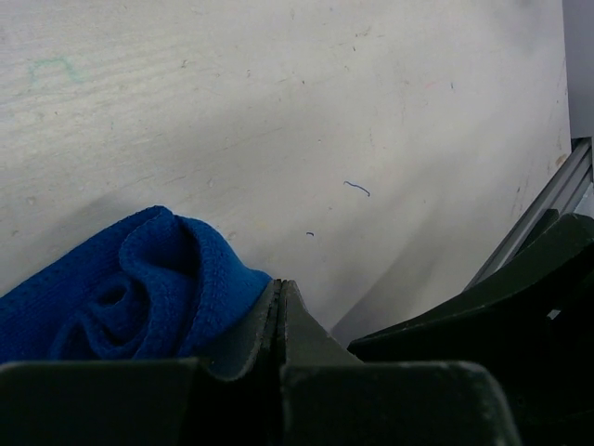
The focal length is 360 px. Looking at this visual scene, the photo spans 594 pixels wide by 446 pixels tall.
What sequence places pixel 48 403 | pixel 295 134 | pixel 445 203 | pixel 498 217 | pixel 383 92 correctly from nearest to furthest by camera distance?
pixel 48 403 < pixel 295 134 < pixel 383 92 < pixel 445 203 < pixel 498 217

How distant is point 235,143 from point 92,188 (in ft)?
0.196

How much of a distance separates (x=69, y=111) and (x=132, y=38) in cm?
3.5

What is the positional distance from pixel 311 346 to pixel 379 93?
181 millimetres

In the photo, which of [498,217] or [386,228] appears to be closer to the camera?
[386,228]

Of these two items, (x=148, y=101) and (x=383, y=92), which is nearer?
(x=148, y=101)

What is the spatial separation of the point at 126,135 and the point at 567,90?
0.556 m

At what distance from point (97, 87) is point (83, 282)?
66 millimetres

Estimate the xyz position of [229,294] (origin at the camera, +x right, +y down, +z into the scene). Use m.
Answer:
(-0.023, 0.022, 0.115)

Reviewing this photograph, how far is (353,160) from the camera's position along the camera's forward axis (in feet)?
0.683

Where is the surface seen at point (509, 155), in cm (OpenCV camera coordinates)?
(20.5, -7.0, 35.7)

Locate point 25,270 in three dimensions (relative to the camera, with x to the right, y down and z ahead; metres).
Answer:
(-0.087, 0.014, 0.112)

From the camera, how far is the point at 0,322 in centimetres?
10.5

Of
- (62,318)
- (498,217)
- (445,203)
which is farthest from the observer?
(498,217)

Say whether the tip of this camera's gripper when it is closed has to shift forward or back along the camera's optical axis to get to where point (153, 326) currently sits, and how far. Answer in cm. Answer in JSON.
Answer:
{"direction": "back", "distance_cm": 4.5}

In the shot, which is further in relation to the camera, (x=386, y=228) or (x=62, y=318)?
(x=386, y=228)

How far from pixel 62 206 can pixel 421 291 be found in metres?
0.228

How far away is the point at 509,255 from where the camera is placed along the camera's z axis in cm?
36.2

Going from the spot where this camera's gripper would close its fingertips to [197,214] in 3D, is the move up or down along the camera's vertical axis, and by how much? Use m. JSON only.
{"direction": "up", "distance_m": 0.029}

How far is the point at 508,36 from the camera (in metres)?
0.340

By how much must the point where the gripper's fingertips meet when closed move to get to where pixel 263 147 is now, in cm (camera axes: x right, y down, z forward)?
(-1.0, -6.1, 2.0)

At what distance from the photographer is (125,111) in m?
0.129

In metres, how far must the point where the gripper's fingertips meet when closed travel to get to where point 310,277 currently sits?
0.045

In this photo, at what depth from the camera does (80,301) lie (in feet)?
0.383

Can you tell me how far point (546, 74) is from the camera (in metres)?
0.415

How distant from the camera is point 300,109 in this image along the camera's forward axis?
0.181m

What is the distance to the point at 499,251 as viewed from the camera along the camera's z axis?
1.166ft
